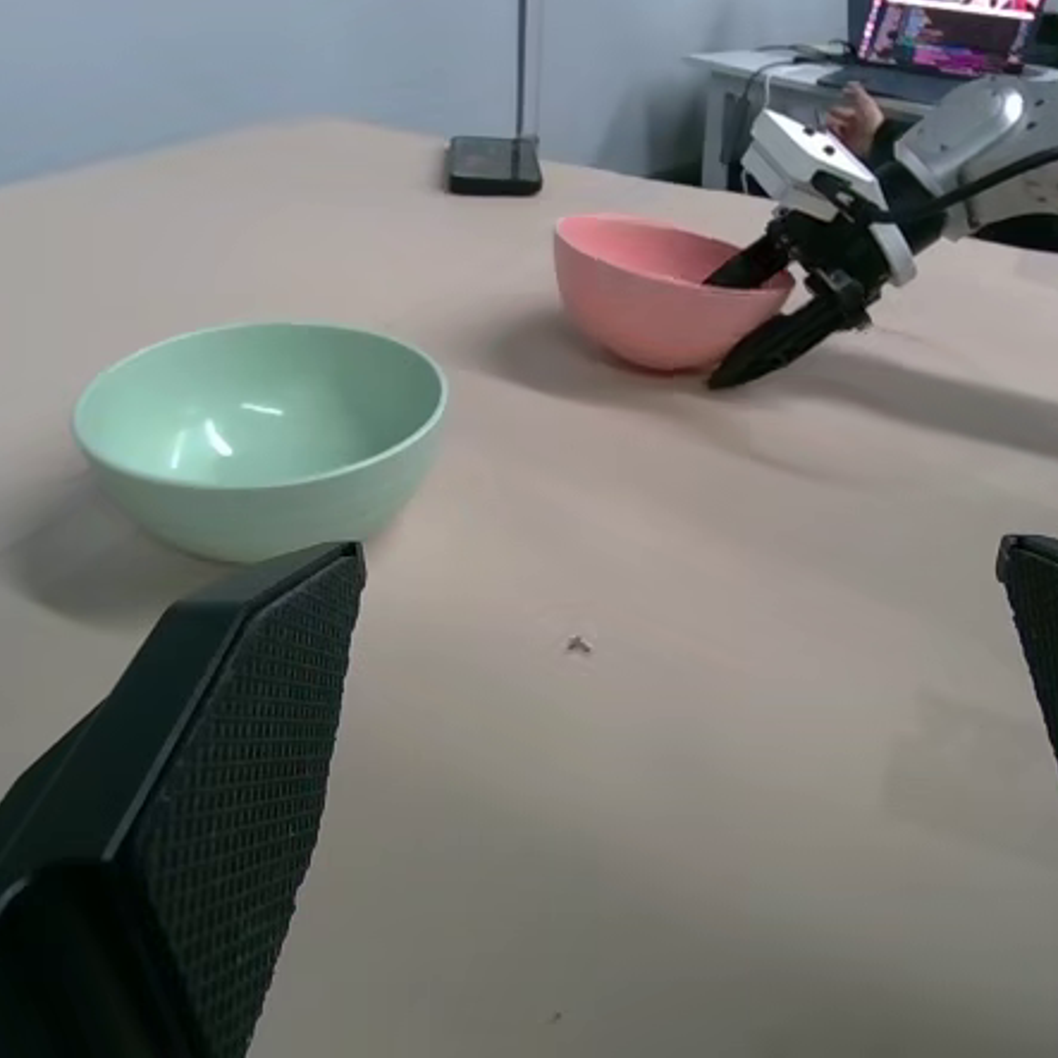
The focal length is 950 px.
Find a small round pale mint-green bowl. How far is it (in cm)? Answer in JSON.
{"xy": [249, 443], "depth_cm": 38.7}
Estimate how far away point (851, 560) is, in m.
0.358
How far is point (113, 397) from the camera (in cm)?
34.0
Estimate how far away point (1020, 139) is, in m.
0.426
